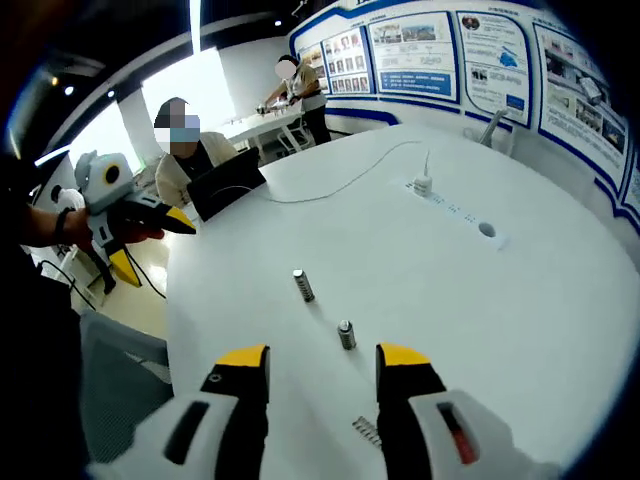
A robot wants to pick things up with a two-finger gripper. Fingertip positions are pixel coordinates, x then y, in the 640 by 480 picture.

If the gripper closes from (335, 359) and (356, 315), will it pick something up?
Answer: Yes

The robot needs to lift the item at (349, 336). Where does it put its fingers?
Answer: [[342, 314], [351, 361]]

